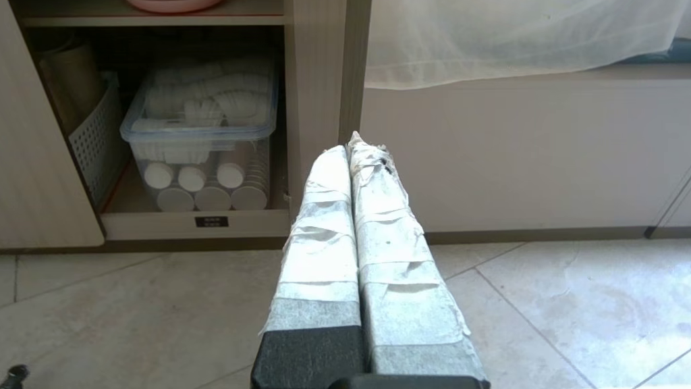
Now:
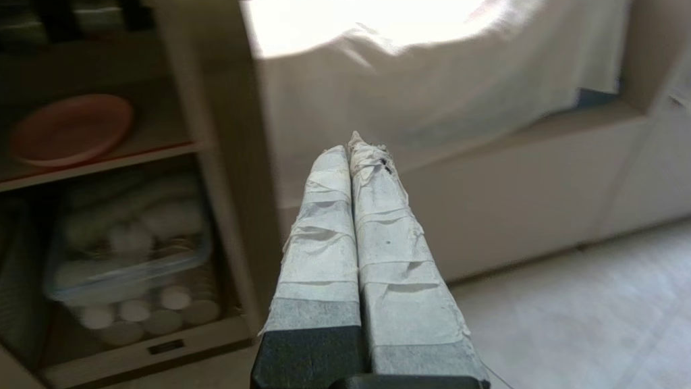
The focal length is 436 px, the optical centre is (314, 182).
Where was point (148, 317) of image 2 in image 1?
[201, 189]
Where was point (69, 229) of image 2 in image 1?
[149, 98]
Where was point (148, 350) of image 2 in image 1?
[195, 221]
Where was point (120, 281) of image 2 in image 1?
[187, 137]
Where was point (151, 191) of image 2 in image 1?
[228, 83]
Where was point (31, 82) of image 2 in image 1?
out of view
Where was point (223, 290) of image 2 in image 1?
[274, 185]
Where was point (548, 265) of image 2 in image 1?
[607, 243]
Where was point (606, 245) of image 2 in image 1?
[678, 238]
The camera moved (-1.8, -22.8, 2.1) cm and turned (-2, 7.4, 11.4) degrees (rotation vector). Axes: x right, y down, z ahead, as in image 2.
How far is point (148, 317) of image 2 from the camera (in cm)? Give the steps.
Same point in image 1: (201, 189)
Lens distortion: small
Without the rotation = (201, 189) rotated by (2, -7.4, -11.4) degrees = (141, 203)
Disparity in y = 203 − 317 = -114 px
Pixels from centre = 203 − 182 = 21 px
Depth = (focal length × move down − pixels from centre × move ahead) ÷ disparity = (436 × (-22.8) − 21 × 2.1) ÷ (-114) = (-9940.8 − 44.1) ÷ (-114) = -9984.9 ÷ (-114) = 87.6 cm
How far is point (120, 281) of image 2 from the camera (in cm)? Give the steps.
Same point in image 1: (187, 137)
Lens distortion: small
Without the rotation = (187, 137) rotated by (2, -7.4, -11.4) degrees = (115, 152)
Disparity in y = 152 − 281 = -129 px
Pixels from centre = 152 − 182 = -30 px
Depth = (focal length × move down − pixels from centre × move ahead) ÷ disparity = (436 × (-22.8) − (-30) × 2.1) ÷ (-129) = (-9940.8 − (-63)) ÷ (-129) = -9877.8 ÷ (-129) = 76.6 cm
